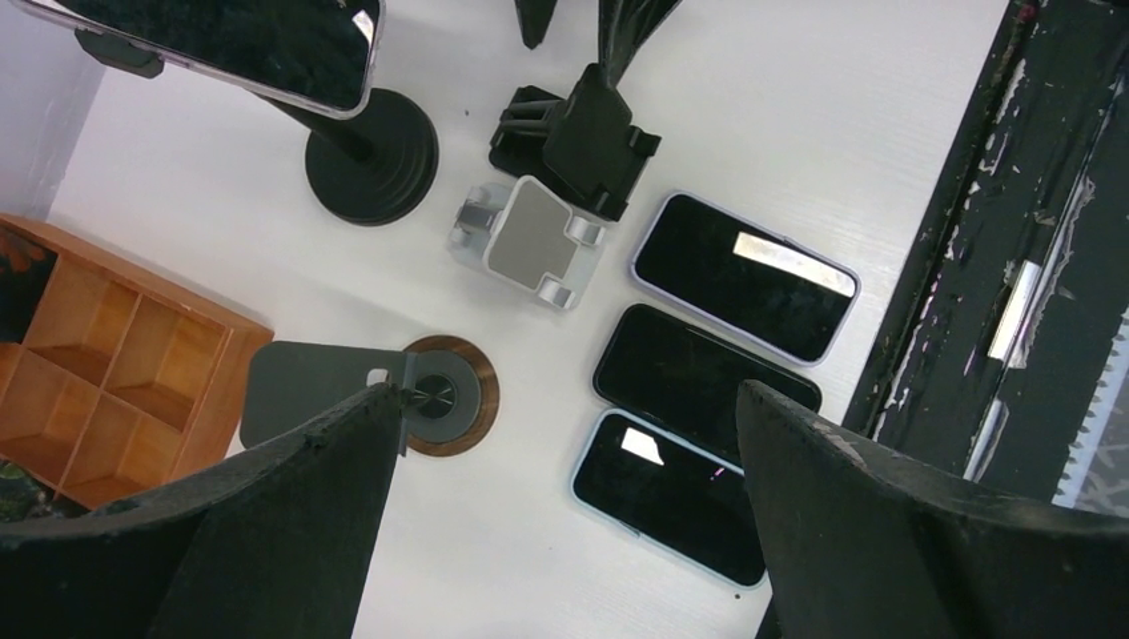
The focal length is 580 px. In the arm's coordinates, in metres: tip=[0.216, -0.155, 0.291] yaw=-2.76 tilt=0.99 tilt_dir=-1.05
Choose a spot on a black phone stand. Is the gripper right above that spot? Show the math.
Black phone stand: pixel (370, 152)
Where the gripper would land: (645, 380)
Error right in the image: about -0.210 m
Error up in the image: about 0.179 m
Image right, in the arm's axes = (cos(yaw), sin(yaw)) = (cos(-2.76), sin(-2.76)) = (-0.928, -0.372)
Image up, in the arm's axes = (-sin(yaw), cos(yaw)) = (0.372, -0.928)
Move = error right * image right + error up * image up = -0.210 * (-0.928, -0.372) + 0.179 * (0.372, -0.928) = (0.261, -0.088) m
New position = tip + move = (0.216, -0.155) + (0.261, -0.088) = (0.477, -0.243) m
Distance to move = sqrt(0.261^2 + (-0.088)^2) = 0.275 m
Lined up (within 0.02 m)? 0.275 >= 0.02, so no
